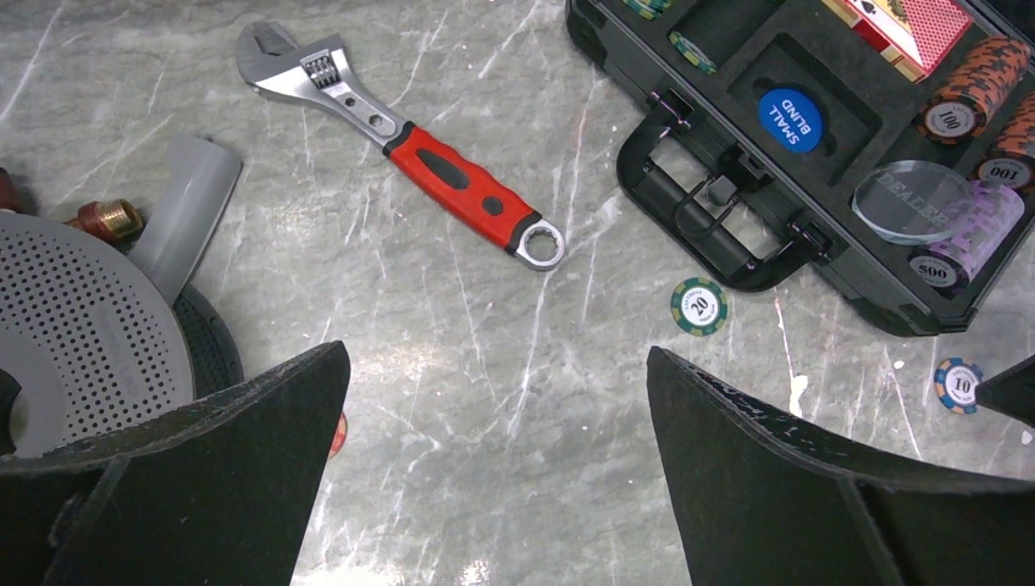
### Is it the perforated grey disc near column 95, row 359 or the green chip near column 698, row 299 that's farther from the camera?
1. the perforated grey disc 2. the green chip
2

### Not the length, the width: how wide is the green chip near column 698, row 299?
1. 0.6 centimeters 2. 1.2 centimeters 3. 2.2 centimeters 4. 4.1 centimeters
4

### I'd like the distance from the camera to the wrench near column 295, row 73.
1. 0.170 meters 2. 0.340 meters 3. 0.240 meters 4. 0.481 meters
2

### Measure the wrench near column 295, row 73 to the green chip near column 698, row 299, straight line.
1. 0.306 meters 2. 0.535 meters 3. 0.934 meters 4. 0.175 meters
1

